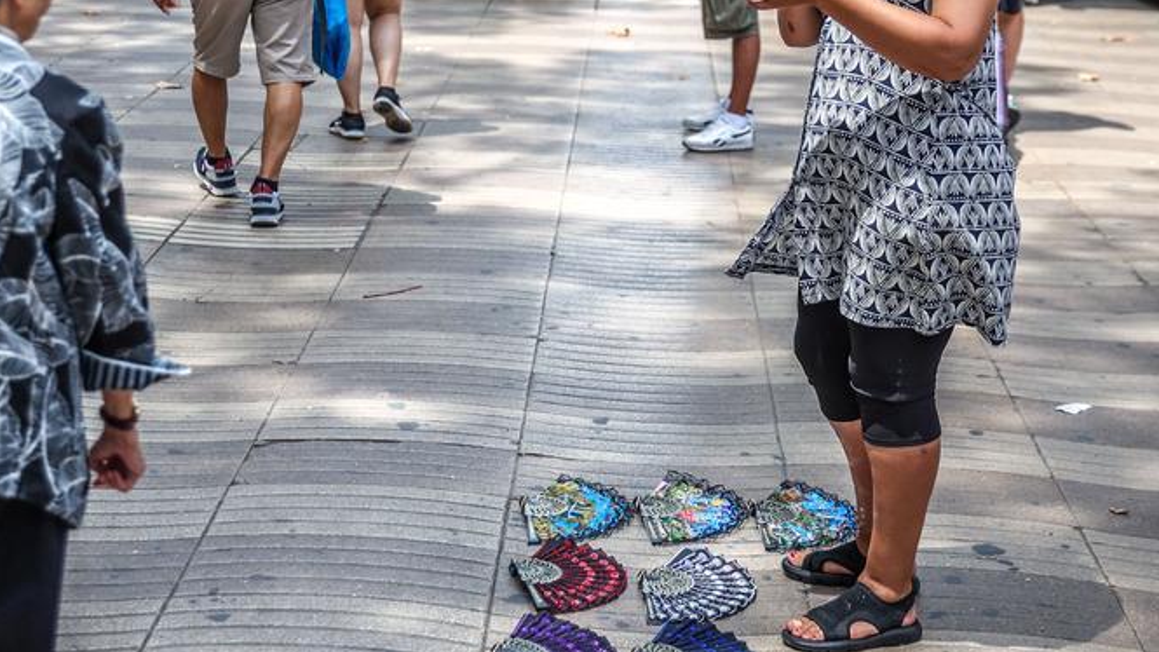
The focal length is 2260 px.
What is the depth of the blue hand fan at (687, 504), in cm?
510.9
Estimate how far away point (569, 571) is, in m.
4.711
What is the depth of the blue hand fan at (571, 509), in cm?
509.4
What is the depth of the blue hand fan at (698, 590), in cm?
468.0
